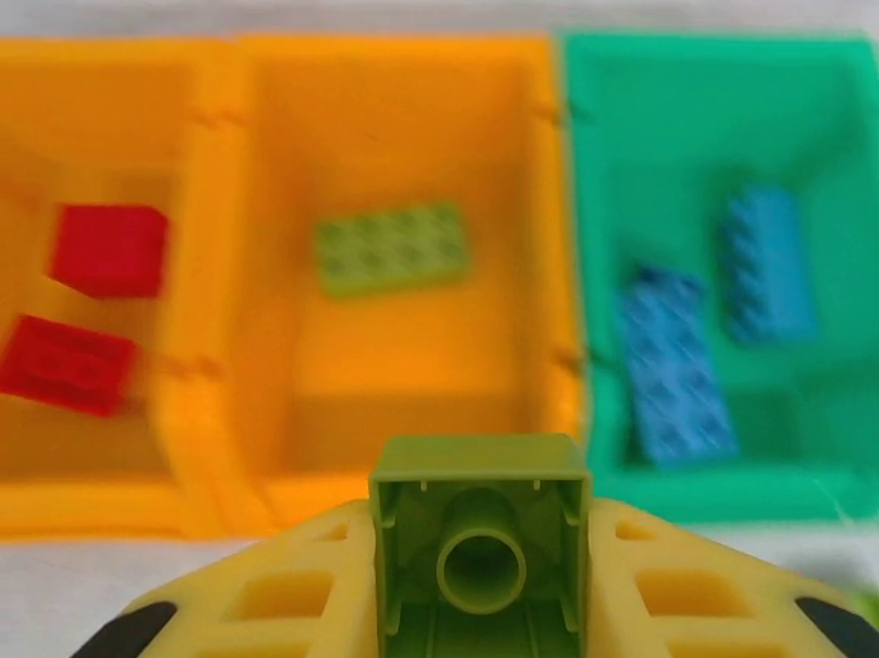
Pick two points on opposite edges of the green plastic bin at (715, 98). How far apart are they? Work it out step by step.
Actual size ≈ 18.0 cm
Opposite edges: (748, 37), (780, 520)
Size in the image = sqrt((780 - 748)^2 + (520 - 37)^2) = 484 px
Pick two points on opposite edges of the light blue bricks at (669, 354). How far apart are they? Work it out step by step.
Actual size ≈ 8.0 cm
Opposite edges: (652, 266), (691, 463)
Size in the image = sqrt((691 - 652)^2 + (463 - 266)^2) = 201 px
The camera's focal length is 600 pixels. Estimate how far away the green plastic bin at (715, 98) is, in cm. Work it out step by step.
Distance from the camera = focal length * actual size / size in the image = 600 * 18.0 / 484 = 22.3 cm
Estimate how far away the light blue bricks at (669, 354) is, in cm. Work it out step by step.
Distance from the camera = focal length * actual size / size in the image = 600 * 8.0 / 201 = 23.9 cm
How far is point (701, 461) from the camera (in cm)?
21.5
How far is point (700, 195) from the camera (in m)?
0.286
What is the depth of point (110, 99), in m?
0.232
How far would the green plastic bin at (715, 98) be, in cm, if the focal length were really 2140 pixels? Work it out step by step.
Distance from the camera = focal length * actual size / size in the image = 2140 * 18.0 / 484 = 79.6 cm
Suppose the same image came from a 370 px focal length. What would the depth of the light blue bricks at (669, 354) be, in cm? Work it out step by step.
Distance from the camera = focal length * actual size / size in the image = 370 * 8.0 / 201 = 14.7 cm
